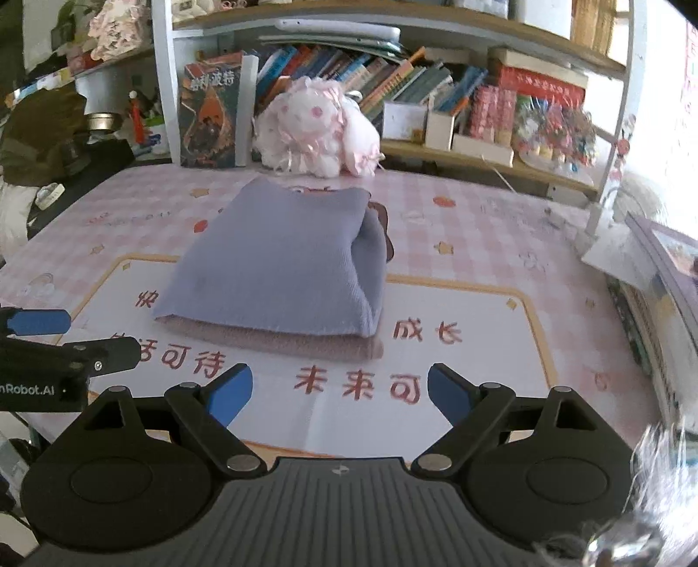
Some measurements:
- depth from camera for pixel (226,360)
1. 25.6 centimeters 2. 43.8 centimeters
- 1. 25.6 centimeters
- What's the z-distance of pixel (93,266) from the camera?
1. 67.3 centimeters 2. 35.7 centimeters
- 2. 35.7 centimeters
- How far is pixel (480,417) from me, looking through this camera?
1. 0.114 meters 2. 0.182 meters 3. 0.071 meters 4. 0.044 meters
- 3. 0.071 meters
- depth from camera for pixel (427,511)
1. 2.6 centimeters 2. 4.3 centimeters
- 2. 4.3 centimeters
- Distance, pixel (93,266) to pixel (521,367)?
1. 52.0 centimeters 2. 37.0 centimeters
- 1. 52.0 centimeters
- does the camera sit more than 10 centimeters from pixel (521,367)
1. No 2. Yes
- 2. Yes
